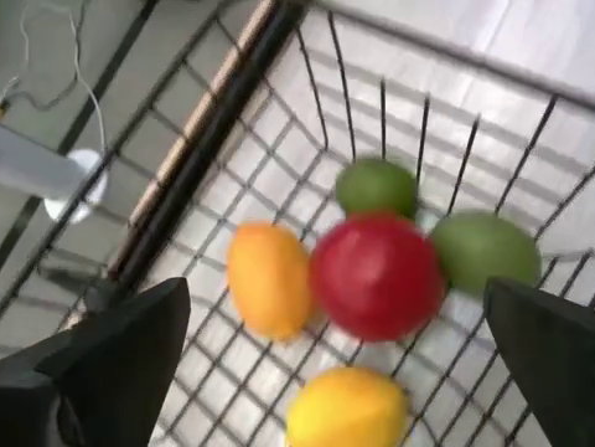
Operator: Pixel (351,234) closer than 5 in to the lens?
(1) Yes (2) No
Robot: 2
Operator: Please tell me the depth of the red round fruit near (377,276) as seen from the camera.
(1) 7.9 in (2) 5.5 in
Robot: 1
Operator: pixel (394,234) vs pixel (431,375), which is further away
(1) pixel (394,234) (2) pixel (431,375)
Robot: 2
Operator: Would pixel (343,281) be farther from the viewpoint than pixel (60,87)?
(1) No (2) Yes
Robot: 1
